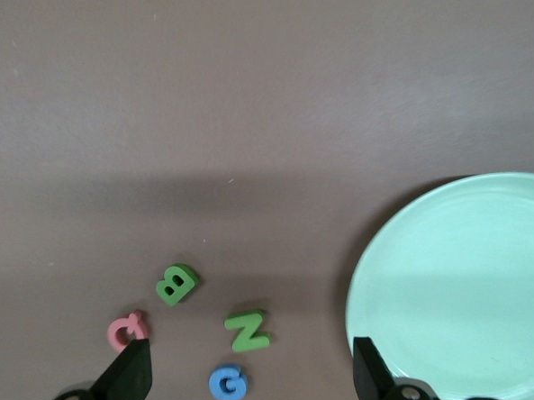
The axial distance from the jaws to the green plate @ (456, 288) is four inches.
I need to move sideways to line up with the green plate @ (456, 288), and the move is six inches right.
